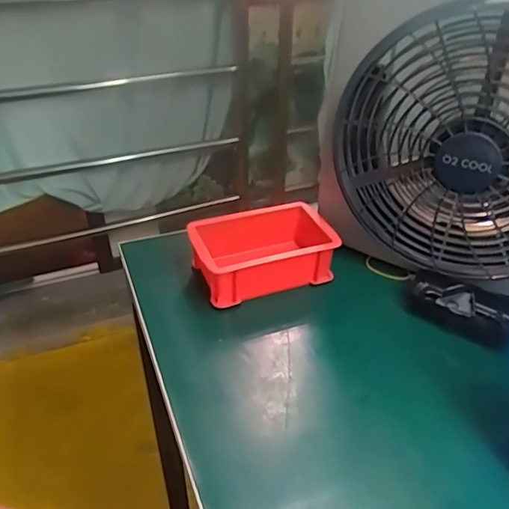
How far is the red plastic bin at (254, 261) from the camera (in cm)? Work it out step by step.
Opposite edges: (193, 267), (338, 235)
True span ≈ 16.5 cm
Span in the image = √((338 - 193)² + (267 - 235)²) = 148 px
Focal length ≈ 500 px
Distance = focal length × true span / span in the image = 500 × 16.5 / 148 = 55.7 cm
